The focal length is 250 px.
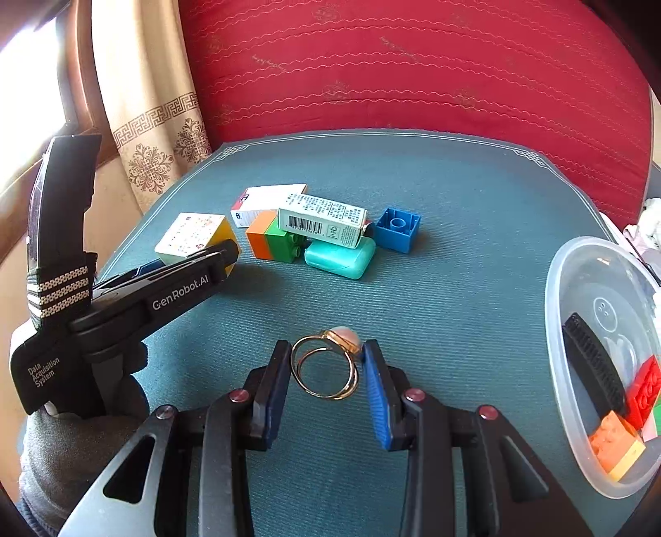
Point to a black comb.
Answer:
(595, 364)

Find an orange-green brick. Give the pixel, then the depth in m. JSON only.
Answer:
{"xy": [269, 240], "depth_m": 0.201}

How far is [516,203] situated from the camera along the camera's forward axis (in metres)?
0.238

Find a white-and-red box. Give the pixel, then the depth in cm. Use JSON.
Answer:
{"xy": [269, 198], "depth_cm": 24.6}

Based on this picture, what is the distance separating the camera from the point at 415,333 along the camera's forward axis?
156 mm

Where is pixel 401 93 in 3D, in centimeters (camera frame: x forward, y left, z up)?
(44.3, -17.3, 43.3)

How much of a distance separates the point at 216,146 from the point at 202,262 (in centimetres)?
67.0

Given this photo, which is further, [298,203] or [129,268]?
[129,268]

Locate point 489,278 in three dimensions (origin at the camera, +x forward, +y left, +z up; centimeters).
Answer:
(17.4, -13.2, 0.3)

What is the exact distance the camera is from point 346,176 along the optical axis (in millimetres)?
311

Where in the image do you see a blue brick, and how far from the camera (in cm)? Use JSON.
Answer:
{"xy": [399, 229], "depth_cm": 19.8}

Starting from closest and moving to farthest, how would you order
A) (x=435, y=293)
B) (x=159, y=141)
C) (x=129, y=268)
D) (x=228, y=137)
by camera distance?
1. (x=435, y=293)
2. (x=129, y=268)
3. (x=159, y=141)
4. (x=228, y=137)

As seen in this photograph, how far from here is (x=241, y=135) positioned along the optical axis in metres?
0.577

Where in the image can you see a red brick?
[645,393]

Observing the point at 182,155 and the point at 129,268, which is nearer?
the point at 129,268

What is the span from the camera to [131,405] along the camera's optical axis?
95 mm

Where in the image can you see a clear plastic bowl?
(554, 289)

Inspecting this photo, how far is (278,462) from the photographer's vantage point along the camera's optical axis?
113 mm

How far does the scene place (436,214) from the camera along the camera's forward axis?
23.6cm

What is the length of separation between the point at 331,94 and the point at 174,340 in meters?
0.589

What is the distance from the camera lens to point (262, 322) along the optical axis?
17.7cm

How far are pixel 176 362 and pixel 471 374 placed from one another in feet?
0.672

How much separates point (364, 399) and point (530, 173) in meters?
0.439
